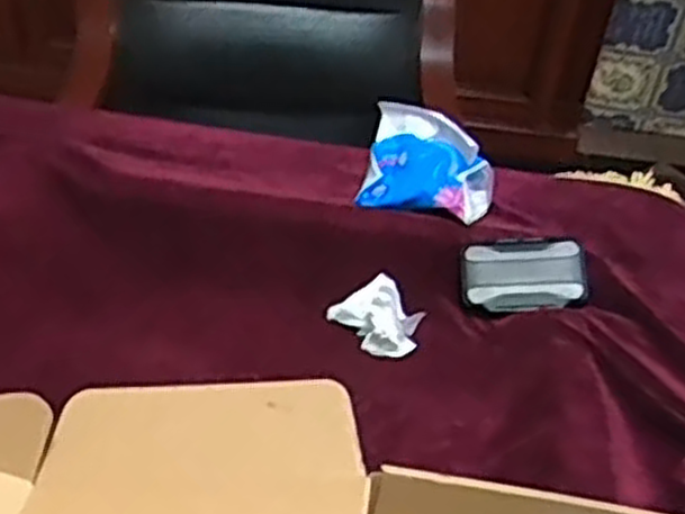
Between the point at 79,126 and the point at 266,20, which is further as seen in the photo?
the point at 266,20

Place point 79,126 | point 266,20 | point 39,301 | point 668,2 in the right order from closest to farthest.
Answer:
point 39,301 → point 79,126 → point 266,20 → point 668,2

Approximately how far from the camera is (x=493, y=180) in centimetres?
104.3

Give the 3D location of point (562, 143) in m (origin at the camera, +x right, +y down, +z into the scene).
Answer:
(0.625, -0.322, 2.567)

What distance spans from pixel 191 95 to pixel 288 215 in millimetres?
735

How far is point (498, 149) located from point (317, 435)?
1995 mm

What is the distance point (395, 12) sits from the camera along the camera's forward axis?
149.7 cm

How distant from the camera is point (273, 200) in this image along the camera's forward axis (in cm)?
96.6

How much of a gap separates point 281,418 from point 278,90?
100.6 centimetres

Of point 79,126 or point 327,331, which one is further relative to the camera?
point 79,126

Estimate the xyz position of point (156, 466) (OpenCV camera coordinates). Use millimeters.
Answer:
(-140, 158, 691)

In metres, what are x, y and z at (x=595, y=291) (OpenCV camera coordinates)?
(0.259, 0.036, 0.926)

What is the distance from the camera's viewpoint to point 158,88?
161.3 cm

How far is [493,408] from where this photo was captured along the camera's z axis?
83.5cm

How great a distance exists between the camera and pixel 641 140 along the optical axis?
9.009ft

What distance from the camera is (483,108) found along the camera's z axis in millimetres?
2398

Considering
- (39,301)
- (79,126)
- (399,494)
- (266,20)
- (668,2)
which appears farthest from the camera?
(668,2)

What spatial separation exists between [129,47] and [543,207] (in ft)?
2.80

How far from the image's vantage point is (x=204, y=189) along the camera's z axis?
99.3cm

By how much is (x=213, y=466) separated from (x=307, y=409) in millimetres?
84

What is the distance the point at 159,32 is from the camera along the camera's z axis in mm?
1566

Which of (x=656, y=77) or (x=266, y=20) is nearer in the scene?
(x=266, y=20)

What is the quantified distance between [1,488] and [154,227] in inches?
13.32
